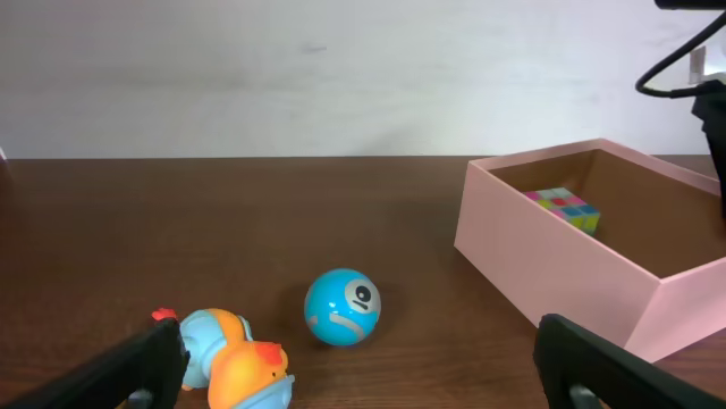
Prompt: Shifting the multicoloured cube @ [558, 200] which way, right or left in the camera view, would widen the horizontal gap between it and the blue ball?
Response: Right.

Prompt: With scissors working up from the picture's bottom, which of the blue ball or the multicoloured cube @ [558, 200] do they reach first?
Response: The blue ball.

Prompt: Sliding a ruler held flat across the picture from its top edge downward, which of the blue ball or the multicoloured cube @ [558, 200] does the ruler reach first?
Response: The multicoloured cube.

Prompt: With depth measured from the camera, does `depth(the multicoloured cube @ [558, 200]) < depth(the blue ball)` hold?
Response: No.

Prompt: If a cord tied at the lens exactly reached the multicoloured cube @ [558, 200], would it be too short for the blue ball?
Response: No.

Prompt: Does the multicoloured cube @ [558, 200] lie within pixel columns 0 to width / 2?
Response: No.

